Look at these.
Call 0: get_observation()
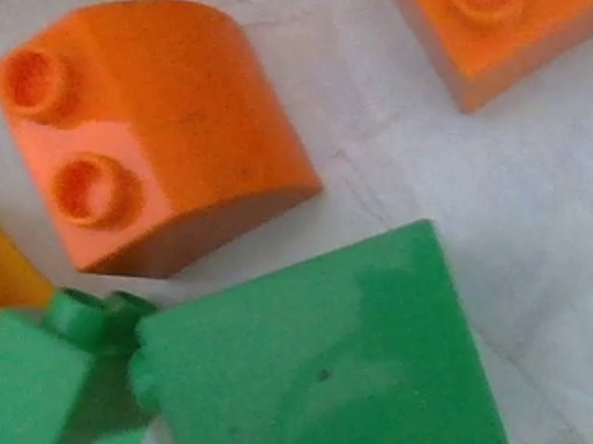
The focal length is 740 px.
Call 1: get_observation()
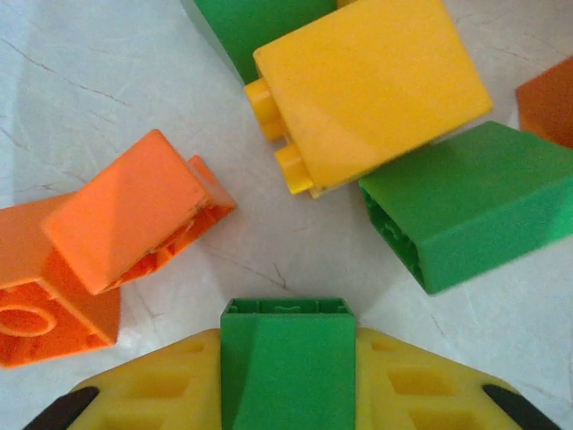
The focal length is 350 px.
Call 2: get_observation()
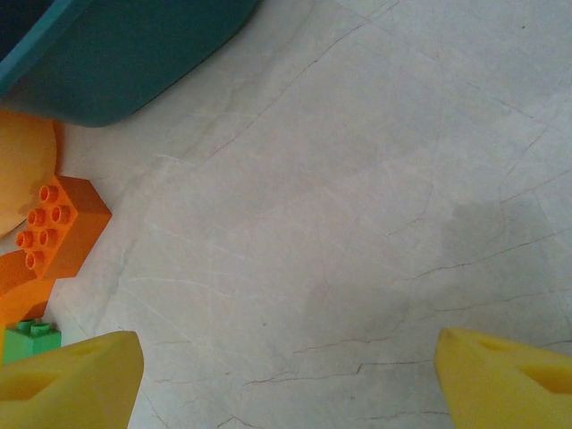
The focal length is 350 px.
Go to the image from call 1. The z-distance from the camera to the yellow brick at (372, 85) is 2.7 inches.
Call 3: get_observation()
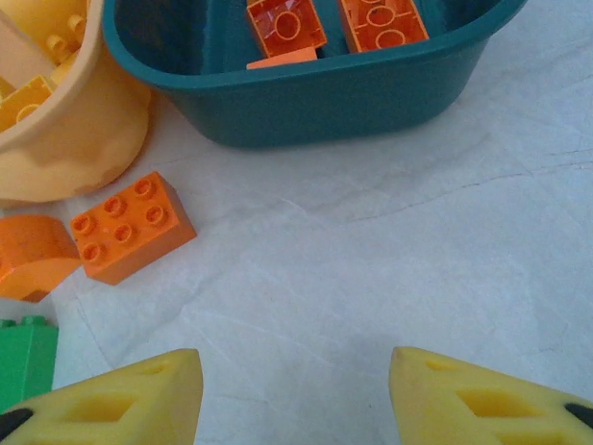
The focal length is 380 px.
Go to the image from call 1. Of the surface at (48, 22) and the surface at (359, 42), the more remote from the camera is the surface at (48, 22).
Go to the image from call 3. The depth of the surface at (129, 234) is 6.3 inches.
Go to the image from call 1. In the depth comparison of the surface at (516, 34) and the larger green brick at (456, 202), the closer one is the larger green brick at (456, 202).
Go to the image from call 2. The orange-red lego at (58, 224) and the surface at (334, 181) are 5.6 inches apart.
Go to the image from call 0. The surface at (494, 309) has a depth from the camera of 4.4 inches.
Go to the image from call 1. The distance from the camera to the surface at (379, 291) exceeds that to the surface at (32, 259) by 1.0 inches.
